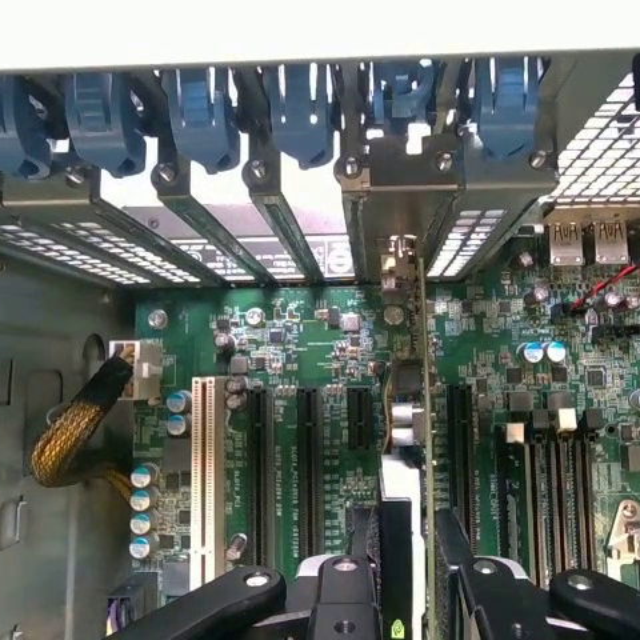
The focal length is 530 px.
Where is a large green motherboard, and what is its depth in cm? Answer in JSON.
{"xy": [603, 400], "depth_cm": 21.6}
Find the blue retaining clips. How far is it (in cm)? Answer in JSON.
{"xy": [203, 114], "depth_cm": 10.2}
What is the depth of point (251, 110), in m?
0.111
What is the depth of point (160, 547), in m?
0.211
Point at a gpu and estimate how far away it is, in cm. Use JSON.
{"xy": [406, 400], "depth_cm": 15.6}
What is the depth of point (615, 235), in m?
0.207
